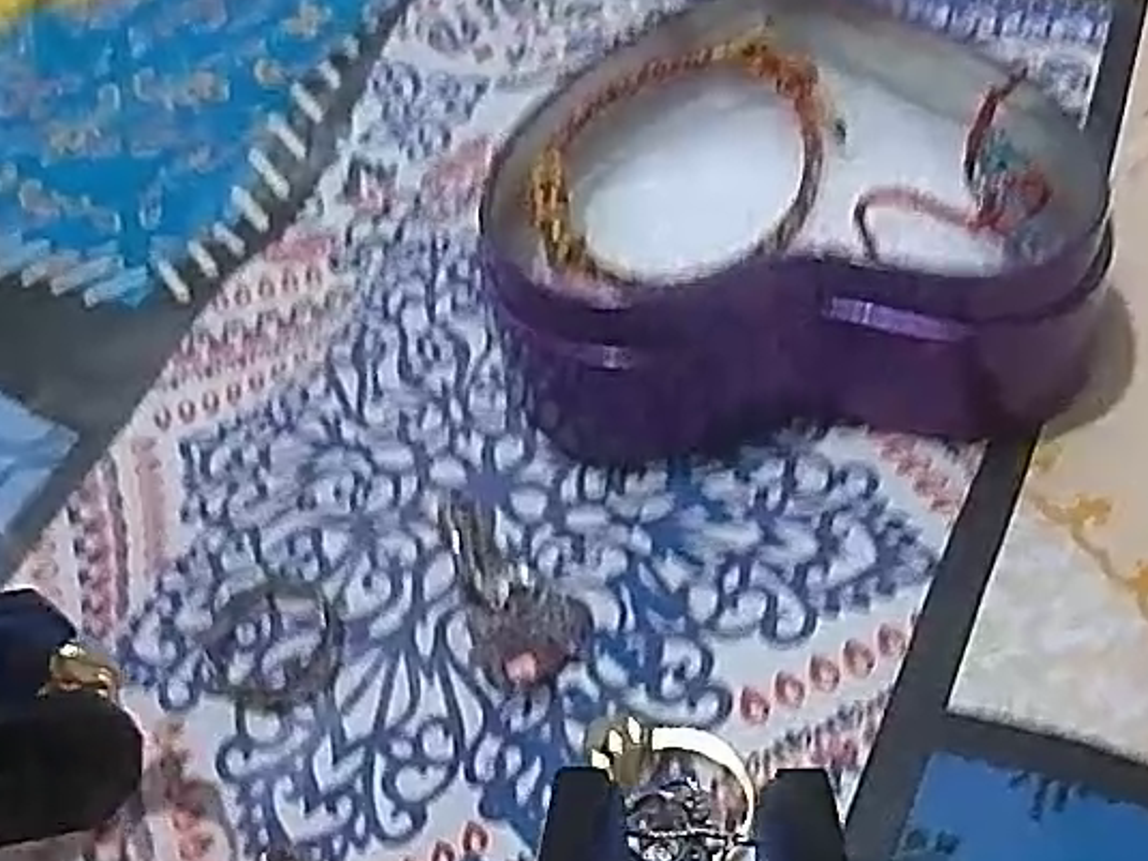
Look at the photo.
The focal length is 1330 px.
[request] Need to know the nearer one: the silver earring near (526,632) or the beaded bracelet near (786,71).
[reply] The silver earring.
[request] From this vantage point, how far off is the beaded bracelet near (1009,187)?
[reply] 21.0 centimeters.
